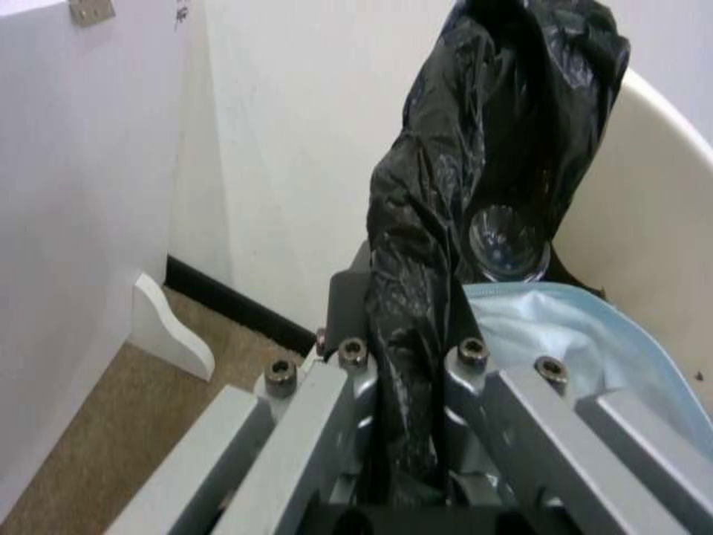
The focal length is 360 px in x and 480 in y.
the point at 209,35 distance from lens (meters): 0.472
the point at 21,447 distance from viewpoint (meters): 0.385
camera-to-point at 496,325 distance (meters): 0.153
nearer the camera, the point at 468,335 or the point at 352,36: point at 468,335
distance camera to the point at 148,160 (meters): 0.455
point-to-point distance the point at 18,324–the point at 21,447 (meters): 0.138
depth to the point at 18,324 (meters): 0.319
